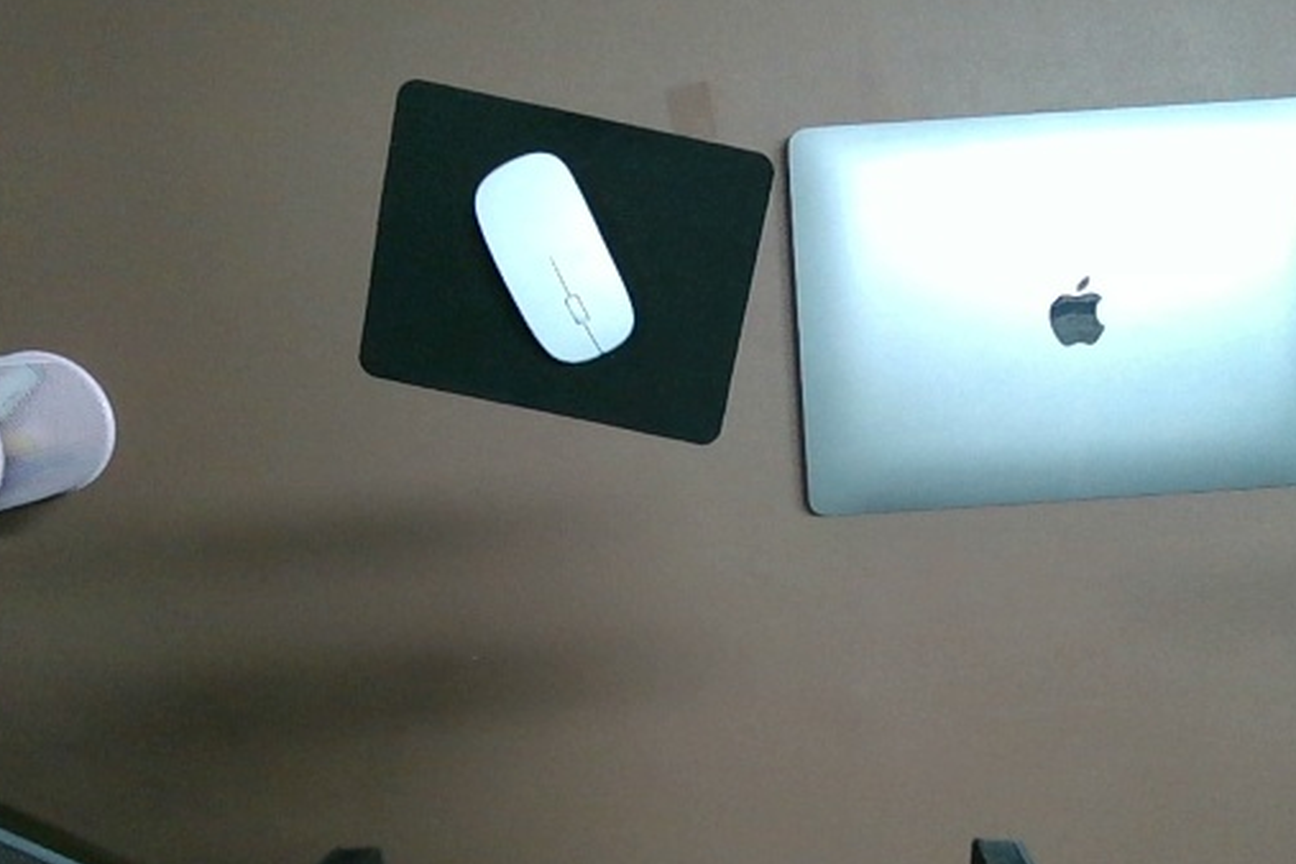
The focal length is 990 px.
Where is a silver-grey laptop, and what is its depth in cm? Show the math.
Position in the image: (1054, 308)
Edge pixels: (1067, 112), (1091, 497)
Size in the image = √((1091 − 1067)² + (497 − 112)²) = 386 px
Physical size ≈ 21.0 cm
Depth = focal length × physical size ÷ size in the image = 990 × 21.0 ÷ 386 = 53.9 cm
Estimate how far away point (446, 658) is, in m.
0.583
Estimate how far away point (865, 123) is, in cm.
53.0
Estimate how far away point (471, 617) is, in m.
0.579
